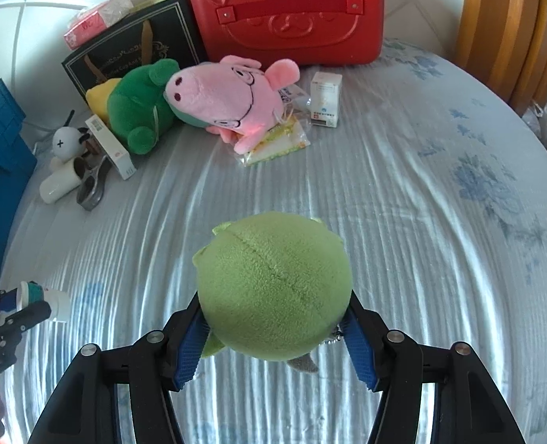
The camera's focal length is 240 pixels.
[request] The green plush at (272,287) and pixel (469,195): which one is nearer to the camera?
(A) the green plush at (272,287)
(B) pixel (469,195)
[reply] (A) the green plush at (272,287)
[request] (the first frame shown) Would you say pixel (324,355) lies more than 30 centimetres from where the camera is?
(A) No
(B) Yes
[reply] (A) No
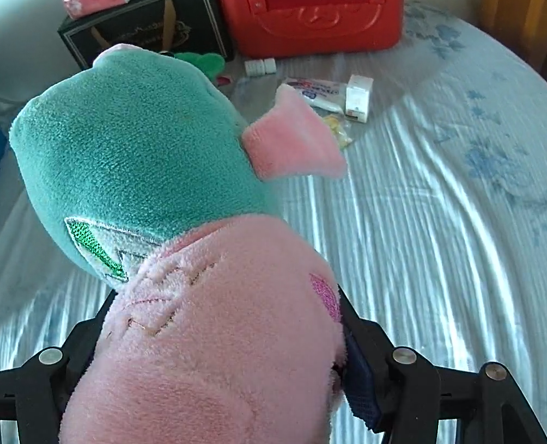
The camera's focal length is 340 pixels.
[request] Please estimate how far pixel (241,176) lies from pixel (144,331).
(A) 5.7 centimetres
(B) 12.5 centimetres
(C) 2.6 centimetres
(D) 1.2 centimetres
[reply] (A) 5.7 centimetres
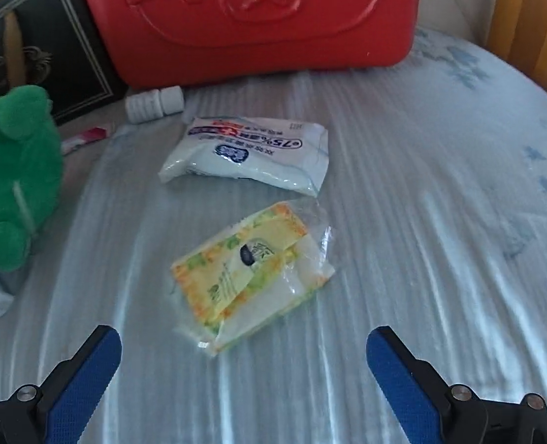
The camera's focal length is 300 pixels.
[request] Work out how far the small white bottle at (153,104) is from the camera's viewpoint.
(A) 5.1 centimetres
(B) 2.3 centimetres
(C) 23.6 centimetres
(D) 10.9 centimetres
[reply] (C) 23.6 centimetres
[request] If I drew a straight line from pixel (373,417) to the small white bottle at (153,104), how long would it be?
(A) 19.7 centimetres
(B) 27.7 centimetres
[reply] (B) 27.7 centimetres
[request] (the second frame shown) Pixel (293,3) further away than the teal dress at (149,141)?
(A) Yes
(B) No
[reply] (A) Yes
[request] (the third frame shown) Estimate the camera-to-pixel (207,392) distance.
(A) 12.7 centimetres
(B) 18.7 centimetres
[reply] (A) 12.7 centimetres
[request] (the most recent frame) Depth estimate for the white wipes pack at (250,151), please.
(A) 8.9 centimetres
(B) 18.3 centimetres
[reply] (B) 18.3 centimetres
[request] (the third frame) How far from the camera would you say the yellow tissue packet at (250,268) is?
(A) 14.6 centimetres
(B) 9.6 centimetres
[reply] (A) 14.6 centimetres
